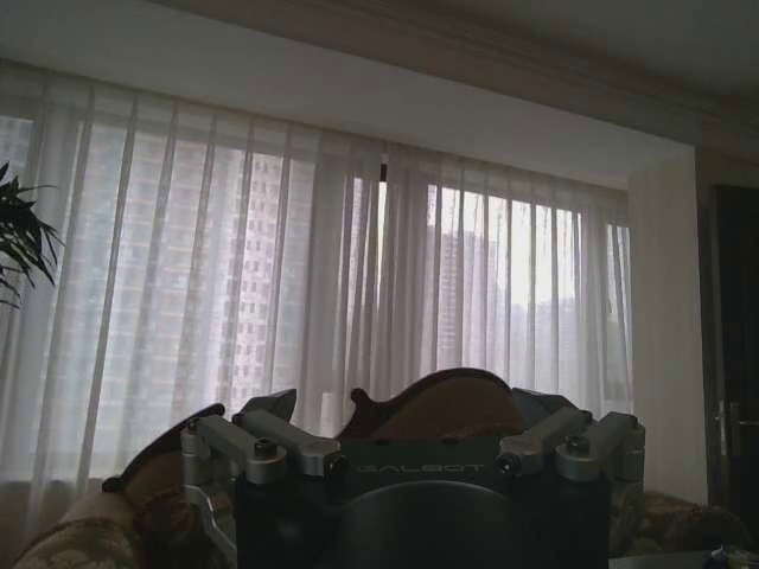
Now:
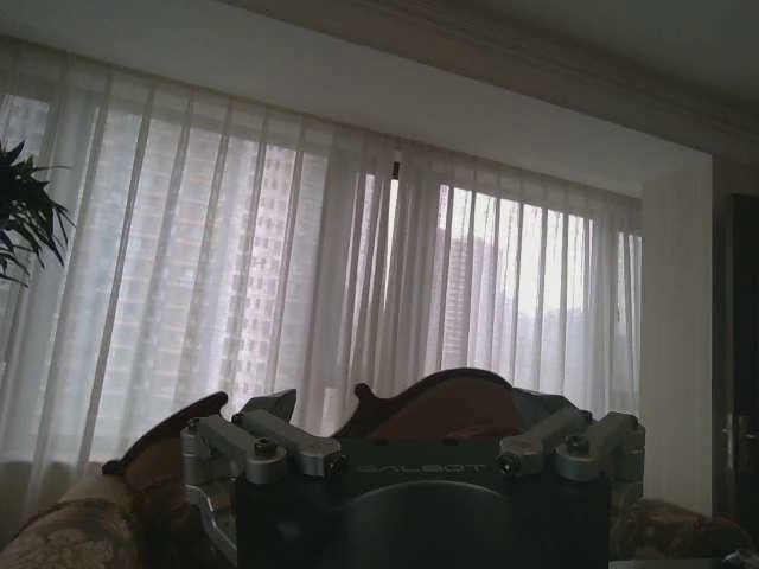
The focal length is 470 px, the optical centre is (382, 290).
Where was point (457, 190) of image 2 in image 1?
[445, 190]
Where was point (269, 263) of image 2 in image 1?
[262, 267]
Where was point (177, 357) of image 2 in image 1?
[173, 364]
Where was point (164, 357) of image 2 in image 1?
[160, 365]
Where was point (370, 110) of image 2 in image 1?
[355, 115]
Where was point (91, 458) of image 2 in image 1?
[91, 474]
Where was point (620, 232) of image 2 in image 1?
[609, 225]
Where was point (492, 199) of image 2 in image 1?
[480, 198]
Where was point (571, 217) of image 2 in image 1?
[559, 212]
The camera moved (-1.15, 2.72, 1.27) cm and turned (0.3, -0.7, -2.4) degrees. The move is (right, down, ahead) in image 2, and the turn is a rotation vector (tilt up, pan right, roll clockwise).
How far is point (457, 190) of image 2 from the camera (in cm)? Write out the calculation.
Match in image 1: (445, 190)
Lens distortion: small
Without the rotation = (445, 190) rotated by (-0.3, 0.7, 2.4) degrees = (455, 195)
Shift in y = 195 − 190 = 5 px, too small to triangulate
Depth ≈ 283.2 cm
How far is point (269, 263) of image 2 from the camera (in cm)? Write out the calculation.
Match in image 1: (262, 267)
Lens distortion: small
Without the rotation = (262, 267) rotated by (-0.3, 0.7, 2.4) degrees = (269, 265)
Shift in y = 265 − 263 = 2 px, too small to triangulate
Depth ≈ 239.7 cm
